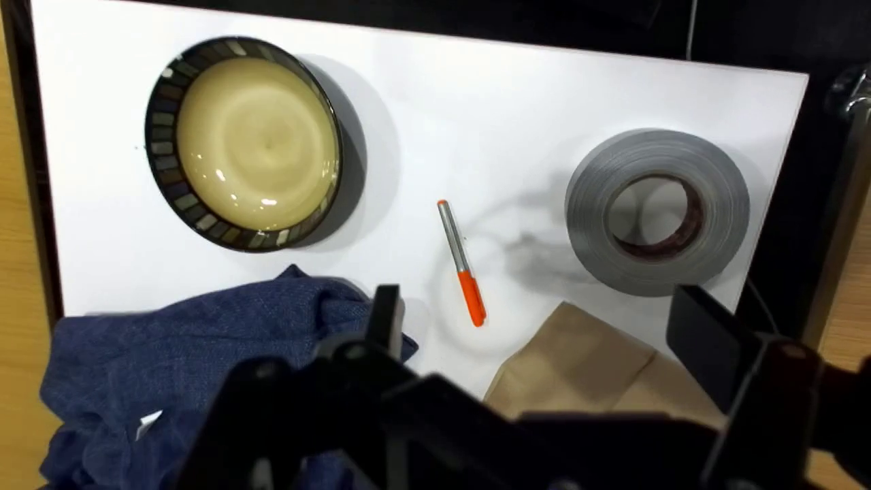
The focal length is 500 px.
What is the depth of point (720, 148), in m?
0.454
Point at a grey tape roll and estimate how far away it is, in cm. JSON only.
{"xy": [657, 211], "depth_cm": 47.9}
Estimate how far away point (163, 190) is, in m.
0.486
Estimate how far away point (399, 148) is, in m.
0.505
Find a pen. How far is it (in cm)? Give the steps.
Pixel: (463, 264)
Endpoints: (443, 200), (481, 326)
Size in pixels = √((481 - 443)² + (326 - 200)²) = 132 px
Physical size ≈ 14.1 cm
Distance = focal length × physical size / size in pixels = 500 × 14.1 / 132 = 53.4 cm
